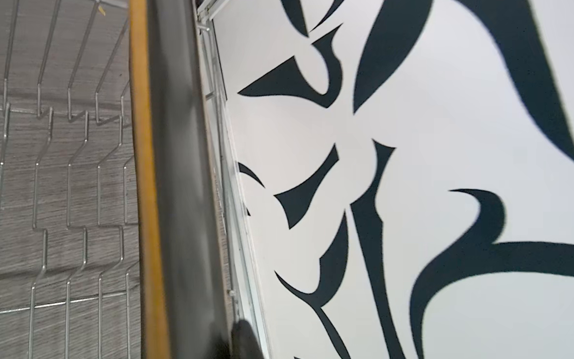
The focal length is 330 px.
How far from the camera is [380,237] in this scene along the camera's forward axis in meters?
0.338

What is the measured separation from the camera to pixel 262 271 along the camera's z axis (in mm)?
461

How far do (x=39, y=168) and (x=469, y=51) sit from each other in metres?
0.360

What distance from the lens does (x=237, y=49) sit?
17.55 inches

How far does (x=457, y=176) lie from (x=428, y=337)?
13.0cm

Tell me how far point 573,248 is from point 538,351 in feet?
0.232

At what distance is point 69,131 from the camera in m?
0.276

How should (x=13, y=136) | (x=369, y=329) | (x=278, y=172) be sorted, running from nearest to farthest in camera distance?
(x=13, y=136), (x=369, y=329), (x=278, y=172)

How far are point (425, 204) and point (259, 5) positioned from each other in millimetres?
287

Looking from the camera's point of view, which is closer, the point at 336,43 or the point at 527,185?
the point at 527,185

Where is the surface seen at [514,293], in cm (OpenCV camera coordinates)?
(15.0, 7.1, 27.6)

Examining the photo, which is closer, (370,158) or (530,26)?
(530,26)

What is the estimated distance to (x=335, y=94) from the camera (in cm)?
35.1

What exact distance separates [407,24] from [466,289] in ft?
0.662

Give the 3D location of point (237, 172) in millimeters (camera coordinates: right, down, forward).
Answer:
(-75, -9, 469)

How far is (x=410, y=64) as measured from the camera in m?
0.300

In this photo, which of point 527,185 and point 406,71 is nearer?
point 527,185

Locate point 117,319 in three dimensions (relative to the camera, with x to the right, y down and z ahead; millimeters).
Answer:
(-156, 121, 286)

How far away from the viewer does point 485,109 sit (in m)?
0.271

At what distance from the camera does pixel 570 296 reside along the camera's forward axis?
0.258m

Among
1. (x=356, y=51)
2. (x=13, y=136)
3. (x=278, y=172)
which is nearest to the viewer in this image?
(x=13, y=136)

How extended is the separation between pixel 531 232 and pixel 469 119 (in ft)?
0.261

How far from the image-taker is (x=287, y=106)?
15.64 inches
